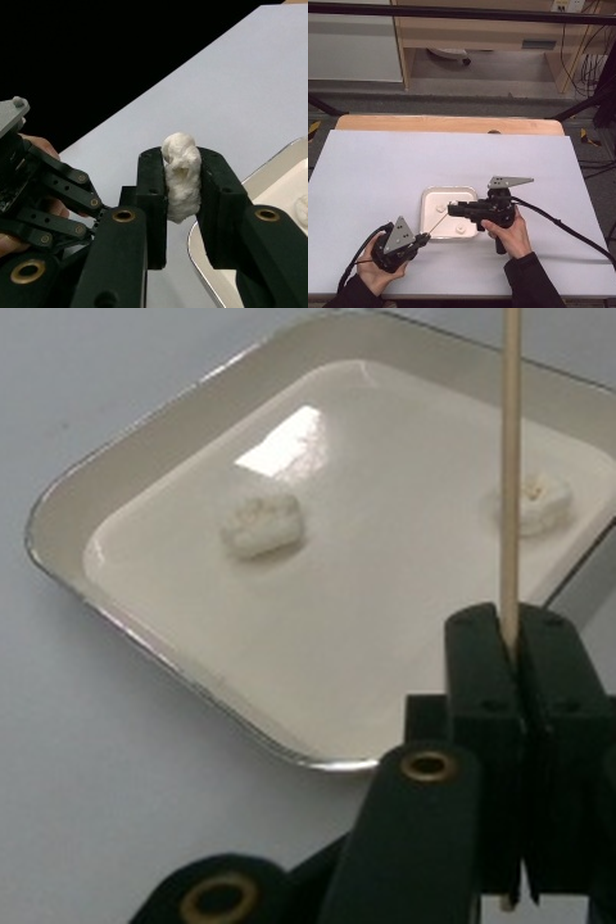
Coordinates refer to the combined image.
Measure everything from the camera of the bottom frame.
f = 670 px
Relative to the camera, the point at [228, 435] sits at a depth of 24.8 centimeters.
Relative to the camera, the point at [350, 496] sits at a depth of 21.5 centimeters.
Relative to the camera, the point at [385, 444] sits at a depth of 22.7 centimeters.
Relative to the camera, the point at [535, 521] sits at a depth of 18.3 centimeters.
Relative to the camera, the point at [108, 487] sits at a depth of 23.0 centimeters.
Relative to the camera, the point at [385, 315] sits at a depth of 24.6 centimeters.
